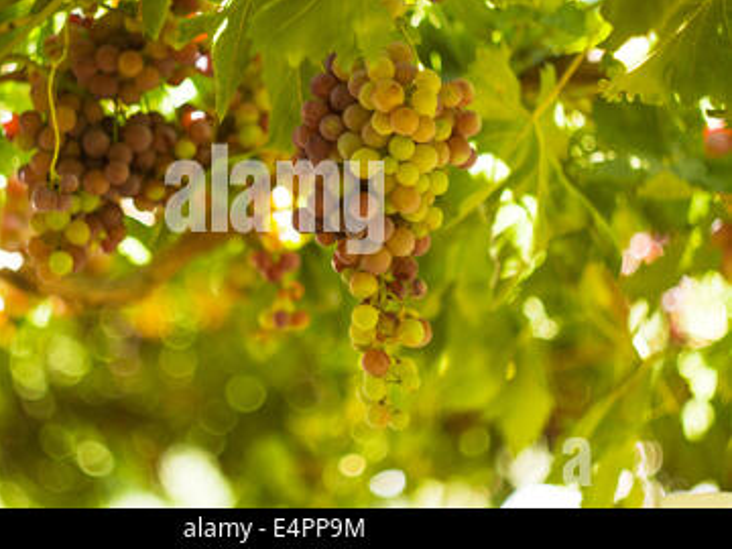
I need to know which is nearer the camera, pixel (104, 165) or the green leaf seen at (238, 35). Answer in a sentence.
Answer:
Of pixel (104, 165) and the green leaf seen at (238, 35), the camera is closer to the green leaf seen at (238, 35).
I need to know which is nearer the camera, the grape bunch seen at (411, 194) or the vine stem seen at (51, 104). Answer in a sentence.
Answer:
Of the grape bunch seen at (411, 194) and the vine stem seen at (51, 104), the camera is closer to the grape bunch.
I need to know which is nearer the camera, pixel (493, 167) or pixel (440, 104). Answer in a sentence.
Answer:
Of pixel (493, 167) and pixel (440, 104), the camera is closer to pixel (440, 104).
Can you tell how far pixel (604, 436) is from the camera? Tell me briefly.
Answer:
The z-distance from the camera to pixel (604, 436) is 4.7 ft.
Report the point-to-point distance between pixel (604, 436) and the vine stem seen at (51, 104). Reply in plain English.
Answer:
Straight-line distance, pixel (604, 436) to the vine stem seen at (51, 104): 1.7 ft.
What's the spatial distance between the green leaf seen at (238, 35) and the grape bunch seen at (411, 194)? Answer in a sentence.
Answer:
Measured point to point, the green leaf seen at (238, 35) and the grape bunch seen at (411, 194) are 0.5 ft apart.
